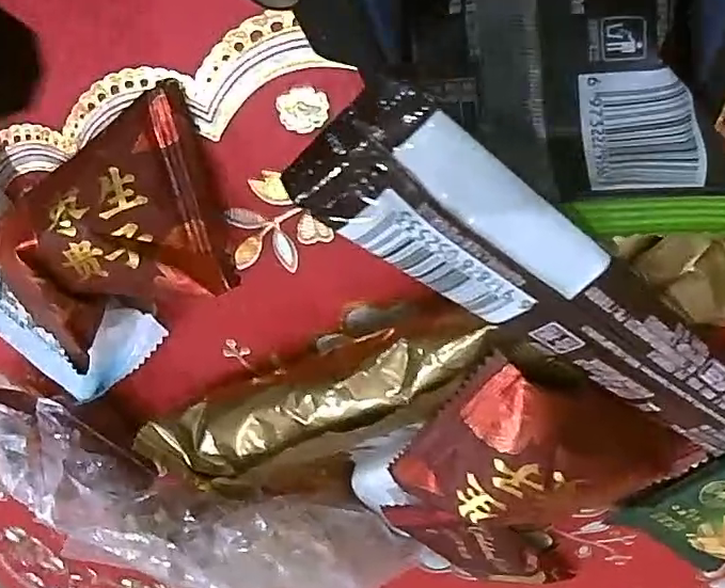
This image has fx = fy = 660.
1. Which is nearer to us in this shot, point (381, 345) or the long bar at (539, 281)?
The long bar at (539, 281).
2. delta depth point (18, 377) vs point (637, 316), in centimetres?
Approximately 13.6 cm.
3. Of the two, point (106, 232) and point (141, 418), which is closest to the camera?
Point (106, 232) is closer.
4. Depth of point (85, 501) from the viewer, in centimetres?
Depth: 21.5 cm.
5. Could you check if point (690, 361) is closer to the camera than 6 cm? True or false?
False.
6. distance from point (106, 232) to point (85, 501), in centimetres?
roughly 11.5 cm
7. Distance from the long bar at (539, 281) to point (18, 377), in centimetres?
Estimated: 23.0 cm.
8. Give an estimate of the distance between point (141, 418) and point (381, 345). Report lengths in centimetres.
Close to 12.4 cm.
